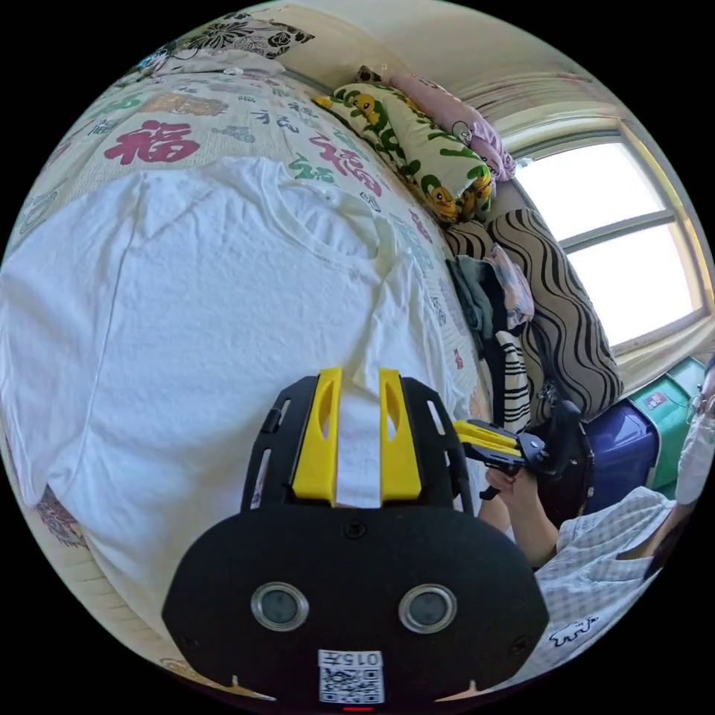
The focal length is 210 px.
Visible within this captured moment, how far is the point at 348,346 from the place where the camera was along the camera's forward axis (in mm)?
198

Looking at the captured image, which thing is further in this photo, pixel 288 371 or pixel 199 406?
pixel 288 371

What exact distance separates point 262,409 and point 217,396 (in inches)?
1.22

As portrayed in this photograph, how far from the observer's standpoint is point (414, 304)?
28.8 centimetres

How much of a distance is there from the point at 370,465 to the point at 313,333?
0.13 m

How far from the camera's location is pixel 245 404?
12.3cm

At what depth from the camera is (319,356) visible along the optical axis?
173 millimetres

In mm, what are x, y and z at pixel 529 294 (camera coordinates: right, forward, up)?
(636, 607, 259)

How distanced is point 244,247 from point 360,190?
0.31 metres

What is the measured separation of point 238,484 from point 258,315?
117 mm

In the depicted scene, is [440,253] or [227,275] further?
[440,253]

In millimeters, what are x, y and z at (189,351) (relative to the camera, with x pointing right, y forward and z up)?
(-106, 104, 7)

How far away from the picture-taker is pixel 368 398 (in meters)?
0.20

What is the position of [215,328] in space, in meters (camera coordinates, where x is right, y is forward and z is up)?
(-0.096, 0.118, 0.024)

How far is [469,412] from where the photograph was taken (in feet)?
1.31

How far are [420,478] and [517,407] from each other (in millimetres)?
642

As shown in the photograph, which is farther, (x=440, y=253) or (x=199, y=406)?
(x=440, y=253)

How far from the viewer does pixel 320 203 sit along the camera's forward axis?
210 millimetres

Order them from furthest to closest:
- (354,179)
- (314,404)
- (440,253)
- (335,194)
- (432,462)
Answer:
1. (440,253)
2. (354,179)
3. (335,194)
4. (314,404)
5. (432,462)

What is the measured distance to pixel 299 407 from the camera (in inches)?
3.57

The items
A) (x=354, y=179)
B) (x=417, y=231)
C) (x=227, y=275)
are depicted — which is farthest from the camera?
(x=417, y=231)

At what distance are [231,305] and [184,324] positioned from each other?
0.04 metres

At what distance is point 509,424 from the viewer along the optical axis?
20.22 inches
